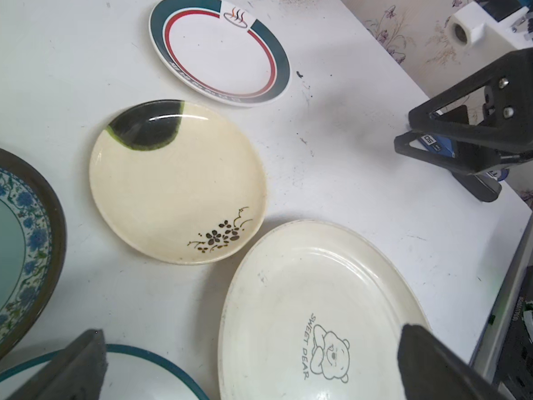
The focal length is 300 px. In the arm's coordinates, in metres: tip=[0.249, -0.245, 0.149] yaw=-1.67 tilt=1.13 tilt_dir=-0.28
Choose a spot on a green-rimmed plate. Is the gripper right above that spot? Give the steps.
Green-rimmed plate: pixel (217, 46)
Where the gripper would land: (179, 377)
Offset right in the picture ≈ 0.003 m
Offset up in the picture ≈ 0.339 m
Picture right, in the arm's axes = (cos(yaw), sin(yaw)) = (cos(-1.67), sin(-1.67)) = (-0.099, -0.995)
Picture up, in the arm's axes = (-sin(yaw), cos(yaw)) = (0.995, -0.099)
Move = offset right × picture right + offset up × picture up = 0.003 × (-0.099, -0.995) + 0.339 × (0.995, -0.099) = (0.337, -0.037) m
Goal = tip + move = (0.249, -0.245) + (0.337, -0.037) = (0.586, -0.282) m
Length of the move = √(0.337² + (-0.037)²) = 0.339 m
Lined up (within 0.02 m)? 0.339 ≥ 0.02, so no
